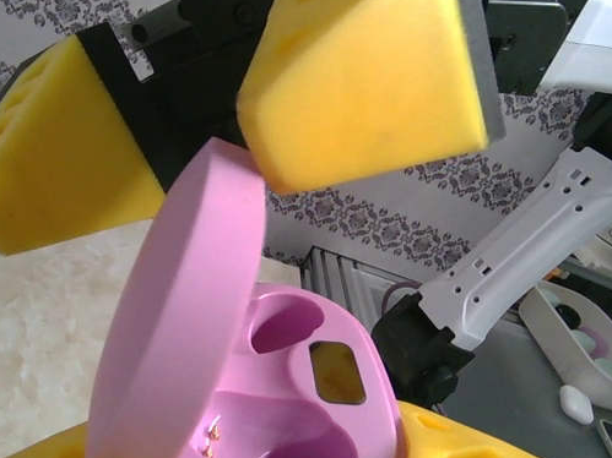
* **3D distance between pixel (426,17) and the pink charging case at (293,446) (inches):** 2.7
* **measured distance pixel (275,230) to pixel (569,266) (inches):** 34.4
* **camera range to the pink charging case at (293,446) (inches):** 3.0
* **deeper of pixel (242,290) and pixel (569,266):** pixel (569,266)
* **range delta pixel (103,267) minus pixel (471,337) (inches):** 4.0
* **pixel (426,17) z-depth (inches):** 2.8
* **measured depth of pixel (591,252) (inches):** 50.8
